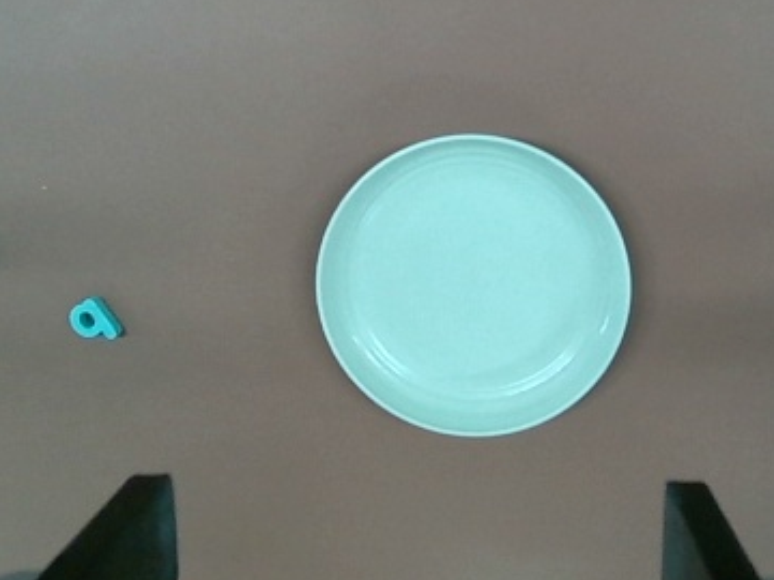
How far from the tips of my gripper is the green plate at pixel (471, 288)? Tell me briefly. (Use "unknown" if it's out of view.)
Close to 38.0 cm.

